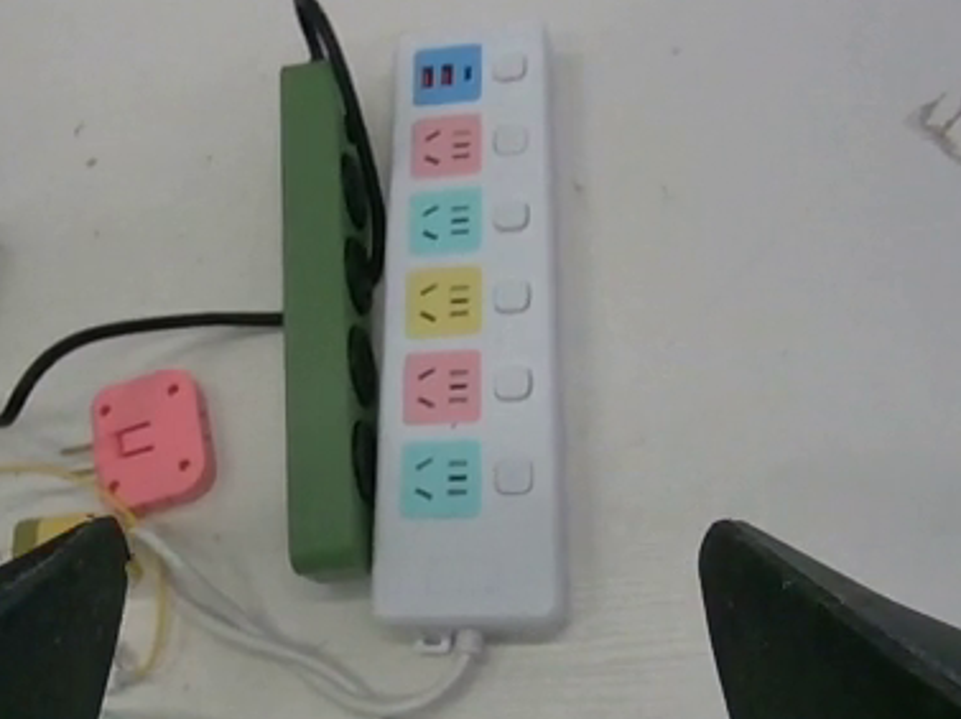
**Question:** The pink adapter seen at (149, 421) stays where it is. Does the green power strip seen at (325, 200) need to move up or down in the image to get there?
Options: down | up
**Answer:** down

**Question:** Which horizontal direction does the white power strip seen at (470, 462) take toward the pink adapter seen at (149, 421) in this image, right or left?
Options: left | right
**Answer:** left

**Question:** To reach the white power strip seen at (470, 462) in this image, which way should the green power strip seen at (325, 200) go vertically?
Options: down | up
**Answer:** down

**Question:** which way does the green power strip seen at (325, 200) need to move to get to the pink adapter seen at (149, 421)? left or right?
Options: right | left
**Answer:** left

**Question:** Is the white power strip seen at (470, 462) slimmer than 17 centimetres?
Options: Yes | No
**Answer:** Yes

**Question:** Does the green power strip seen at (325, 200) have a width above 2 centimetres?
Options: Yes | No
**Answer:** Yes

